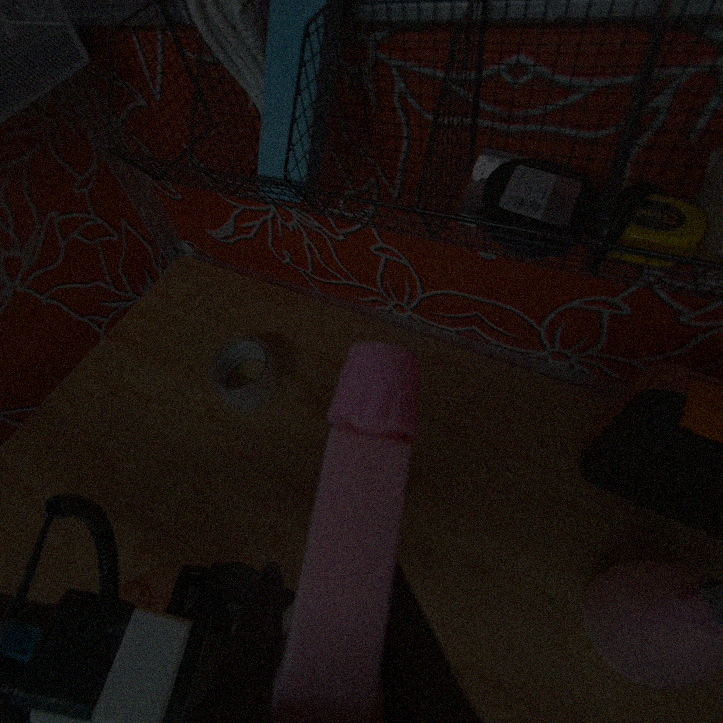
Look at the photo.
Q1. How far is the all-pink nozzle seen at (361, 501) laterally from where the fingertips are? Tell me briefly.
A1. It's 0.5 cm right.

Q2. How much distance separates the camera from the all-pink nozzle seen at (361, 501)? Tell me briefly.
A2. It's 7.1 cm away.

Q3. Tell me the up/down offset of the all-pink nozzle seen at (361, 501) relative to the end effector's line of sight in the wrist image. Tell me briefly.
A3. Roughly 3.4 cm up.

